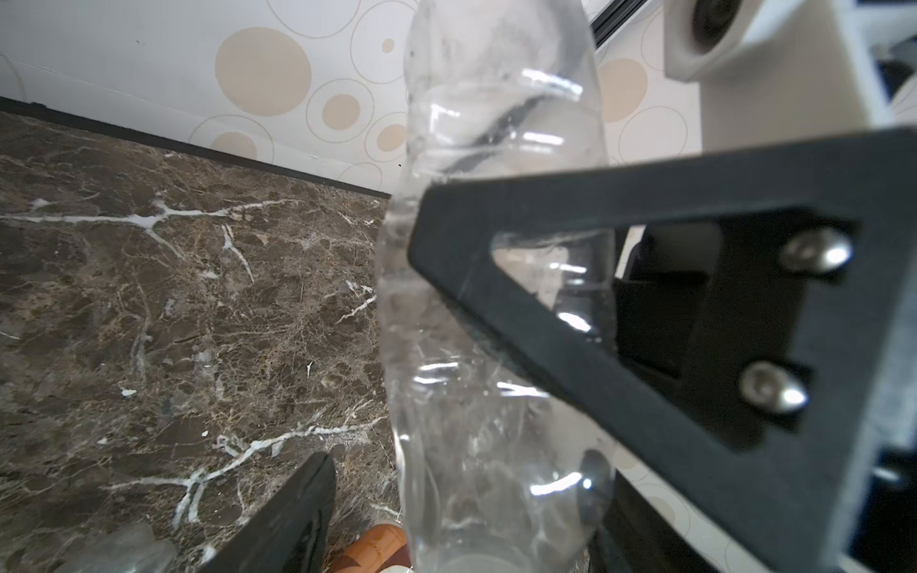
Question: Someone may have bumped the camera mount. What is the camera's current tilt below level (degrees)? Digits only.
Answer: 27

